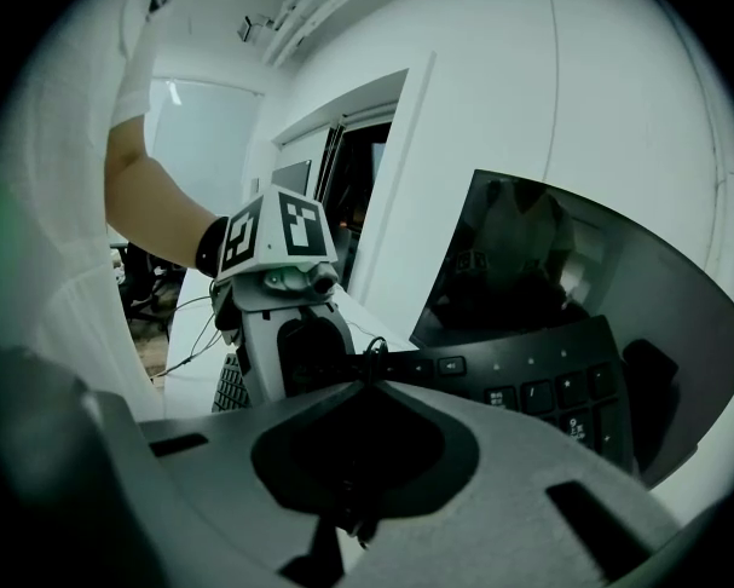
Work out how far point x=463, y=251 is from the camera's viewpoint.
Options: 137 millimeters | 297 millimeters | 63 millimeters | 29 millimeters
297 millimeters
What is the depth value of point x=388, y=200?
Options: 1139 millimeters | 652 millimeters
652 millimeters
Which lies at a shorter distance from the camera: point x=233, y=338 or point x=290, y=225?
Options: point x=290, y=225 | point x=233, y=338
point x=290, y=225
